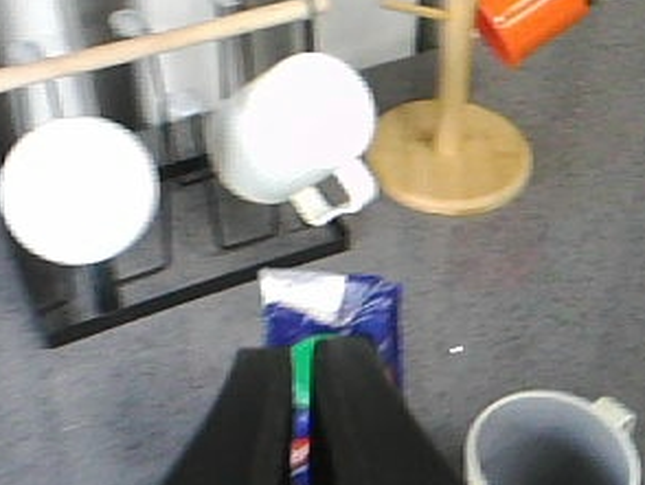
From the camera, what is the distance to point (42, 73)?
65.3 cm

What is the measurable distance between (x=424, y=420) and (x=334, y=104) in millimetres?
206

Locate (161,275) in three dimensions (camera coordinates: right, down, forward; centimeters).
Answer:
(-11.4, 2.3, 76.6)

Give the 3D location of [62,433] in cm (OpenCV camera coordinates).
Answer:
(-16.0, 11.7, 68.2)

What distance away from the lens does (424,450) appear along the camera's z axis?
0.091 m

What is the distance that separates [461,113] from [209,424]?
2.425ft

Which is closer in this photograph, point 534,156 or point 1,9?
point 1,9

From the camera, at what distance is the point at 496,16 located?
2.488 feet

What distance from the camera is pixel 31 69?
65.1cm

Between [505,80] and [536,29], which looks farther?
[505,80]

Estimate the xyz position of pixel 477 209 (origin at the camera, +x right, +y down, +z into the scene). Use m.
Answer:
(0.116, -0.025, 0.809)

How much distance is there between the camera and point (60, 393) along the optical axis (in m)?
0.703

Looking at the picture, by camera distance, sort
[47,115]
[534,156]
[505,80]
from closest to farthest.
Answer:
[47,115]
[534,156]
[505,80]

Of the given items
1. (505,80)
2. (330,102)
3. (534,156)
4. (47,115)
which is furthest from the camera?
(505,80)

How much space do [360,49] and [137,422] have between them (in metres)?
0.395

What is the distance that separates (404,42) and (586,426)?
454mm

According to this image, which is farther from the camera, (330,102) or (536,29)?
(536,29)

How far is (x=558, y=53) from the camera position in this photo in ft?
3.115

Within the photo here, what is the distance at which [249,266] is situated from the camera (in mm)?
770

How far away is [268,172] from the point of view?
695mm

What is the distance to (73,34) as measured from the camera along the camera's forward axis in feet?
2.609

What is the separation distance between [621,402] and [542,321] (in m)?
0.078

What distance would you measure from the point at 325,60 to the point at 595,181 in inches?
10.52
